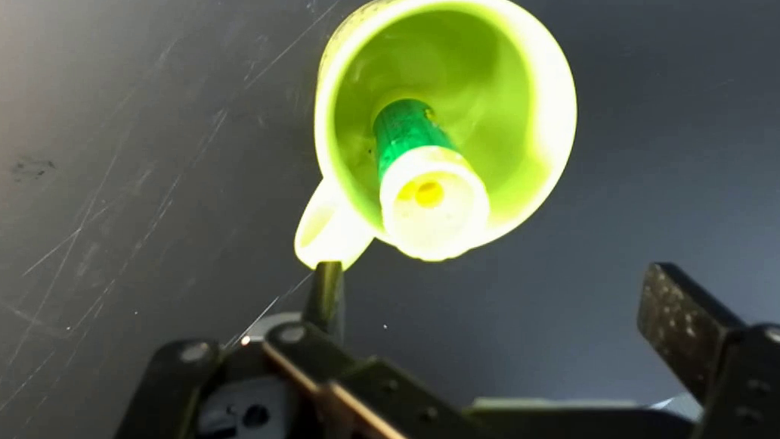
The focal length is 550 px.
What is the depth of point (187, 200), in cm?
27.3
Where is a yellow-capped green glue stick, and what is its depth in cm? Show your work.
Pixel: (434, 202)
Edge pixels: (381, 209), (460, 154)
Size in the image = √((460 − 381)² + (209 − 154)²) = 96 px
Physical size ≈ 2.8 cm
Distance from the camera = focal length × physical size / size in the image = 550 × 2.8 / 96 = 16.0 cm
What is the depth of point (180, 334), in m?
0.30
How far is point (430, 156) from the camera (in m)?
0.16
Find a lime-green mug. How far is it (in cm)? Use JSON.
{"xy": [451, 48], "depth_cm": 24.9}
